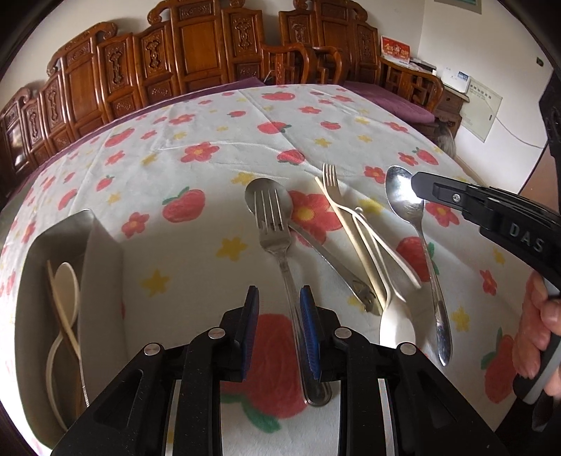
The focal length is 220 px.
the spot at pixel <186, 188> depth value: 223 mm
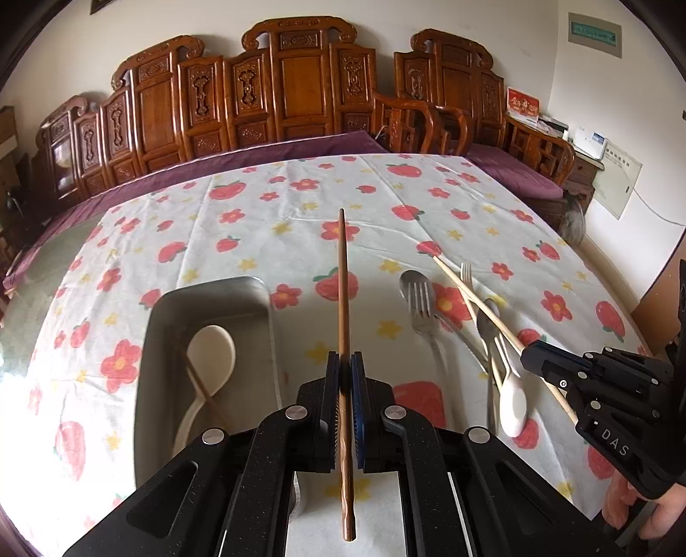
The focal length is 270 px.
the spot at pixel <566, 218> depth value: 1194 mm
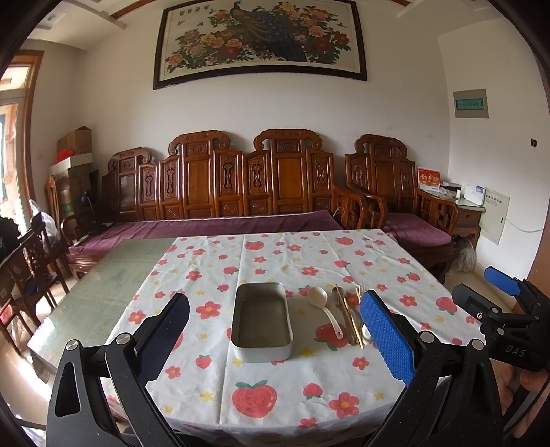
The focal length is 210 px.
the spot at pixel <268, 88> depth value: 1352 mm
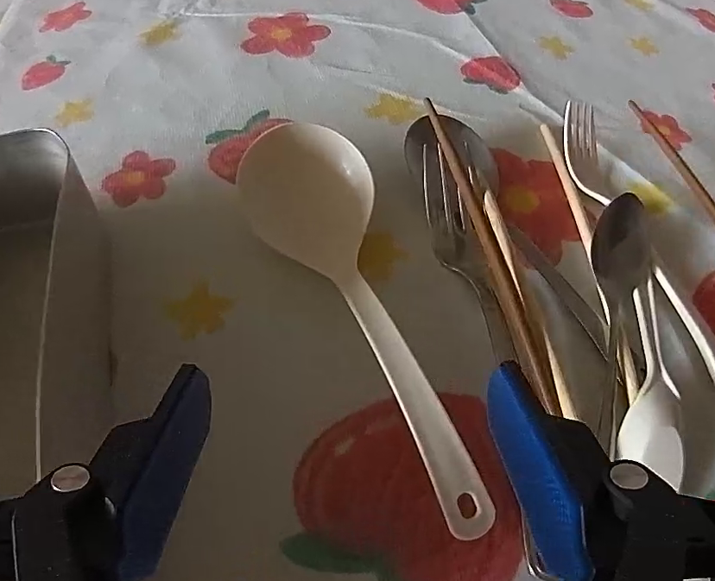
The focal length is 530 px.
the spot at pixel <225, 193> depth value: 228 mm
